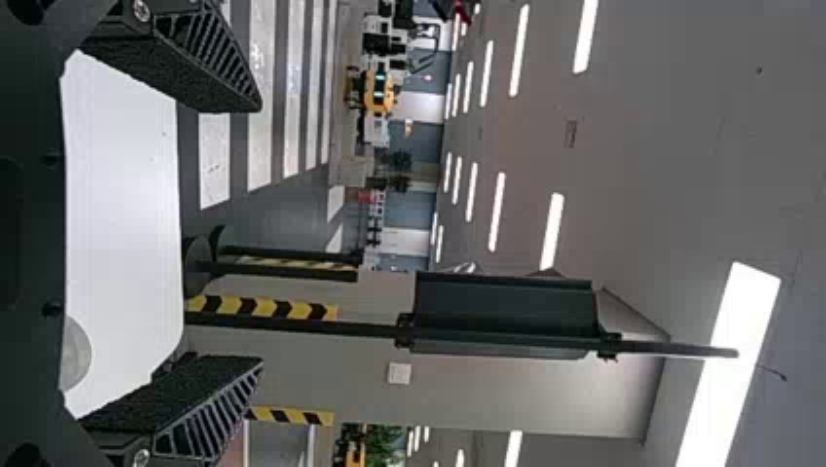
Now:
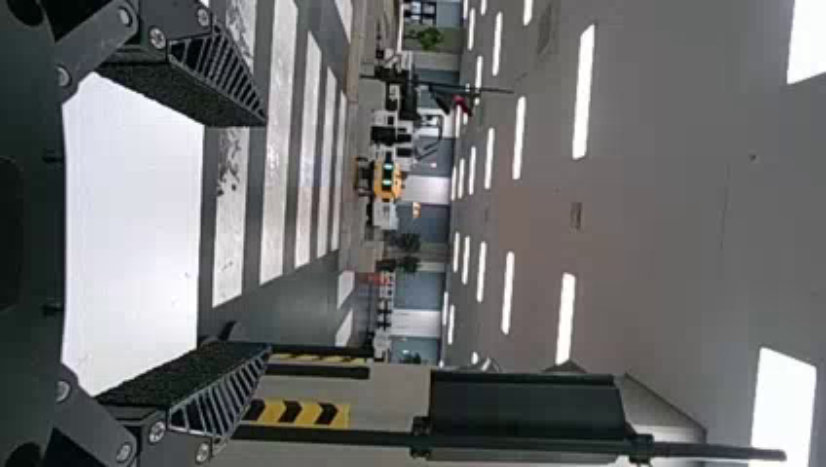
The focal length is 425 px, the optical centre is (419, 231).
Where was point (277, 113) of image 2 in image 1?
[261, 7]
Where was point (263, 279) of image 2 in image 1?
[251, 186]
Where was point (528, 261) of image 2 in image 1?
[519, 181]
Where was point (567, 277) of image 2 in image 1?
[556, 197]
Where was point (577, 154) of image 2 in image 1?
[578, 69]
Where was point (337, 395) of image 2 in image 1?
[327, 297]
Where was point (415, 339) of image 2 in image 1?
[404, 257]
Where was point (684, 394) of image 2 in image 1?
[655, 305]
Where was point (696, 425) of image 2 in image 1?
[662, 332]
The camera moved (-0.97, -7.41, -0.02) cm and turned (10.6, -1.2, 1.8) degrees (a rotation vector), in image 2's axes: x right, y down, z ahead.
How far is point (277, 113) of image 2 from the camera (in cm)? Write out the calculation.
Match in image 1: (261, 7)
Lens distortion: small
Without the rotation = (261, 7) rotated by (-10.6, 1.2, -1.8) degrees = (277, 105)
Shift in y = 105 - 113 = -8 px, too small to triangulate
Depth by eye ~ 321.2 cm
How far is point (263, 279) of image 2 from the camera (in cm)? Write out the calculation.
Match in image 1: (251, 186)
Lens distortion: small
Without the rotation = (251, 186) rotated by (-10.6, 1.2, -1.8) degrees = (261, 270)
Shift in y = 270 - 279 = -9 px, too small to triangulate
Depth by eye ~ 315.9 cm
